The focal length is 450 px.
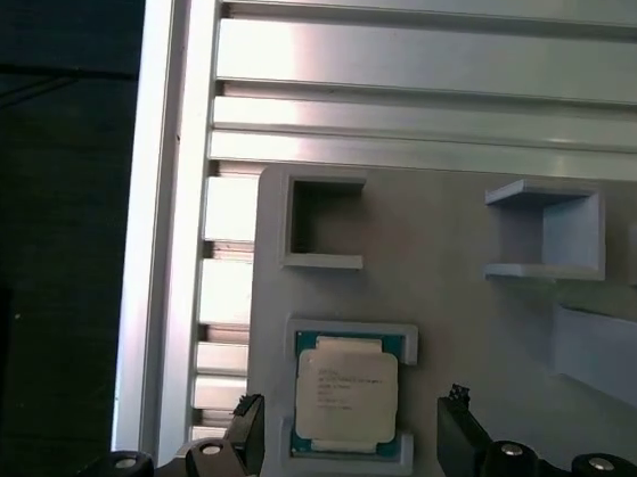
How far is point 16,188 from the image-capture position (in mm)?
1071

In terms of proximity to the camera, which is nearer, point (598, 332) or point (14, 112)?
point (598, 332)

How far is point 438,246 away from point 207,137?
12.3cm

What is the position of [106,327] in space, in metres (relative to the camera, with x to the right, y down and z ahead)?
(-0.491, 0.206, 1.050)

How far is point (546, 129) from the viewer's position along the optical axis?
22.0 centimetres

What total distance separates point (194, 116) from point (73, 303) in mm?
1001

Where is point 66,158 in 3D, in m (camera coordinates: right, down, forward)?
(-0.600, -0.190, 1.073)

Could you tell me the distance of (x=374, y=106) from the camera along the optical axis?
0.22 metres

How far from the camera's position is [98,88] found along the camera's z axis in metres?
1.08

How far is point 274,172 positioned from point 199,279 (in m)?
0.06

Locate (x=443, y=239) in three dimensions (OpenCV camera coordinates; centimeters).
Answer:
(5.9, 0.1, 21.1)

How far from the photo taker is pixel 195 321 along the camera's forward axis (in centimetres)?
21.8

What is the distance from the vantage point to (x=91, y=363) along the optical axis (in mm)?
1047

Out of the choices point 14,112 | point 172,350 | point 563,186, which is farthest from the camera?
point 14,112

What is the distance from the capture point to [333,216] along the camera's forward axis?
8.39 inches

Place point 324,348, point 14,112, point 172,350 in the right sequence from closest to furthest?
point 324,348 → point 172,350 → point 14,112

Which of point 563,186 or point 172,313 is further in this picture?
point 172,313

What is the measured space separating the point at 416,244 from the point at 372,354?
55 mm

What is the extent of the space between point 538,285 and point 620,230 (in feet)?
0.16

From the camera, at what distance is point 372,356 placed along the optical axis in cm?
19.5

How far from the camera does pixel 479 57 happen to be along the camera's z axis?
0.22m

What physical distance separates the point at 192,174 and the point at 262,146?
37mm

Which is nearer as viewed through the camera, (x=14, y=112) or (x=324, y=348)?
(x=324, y=348)
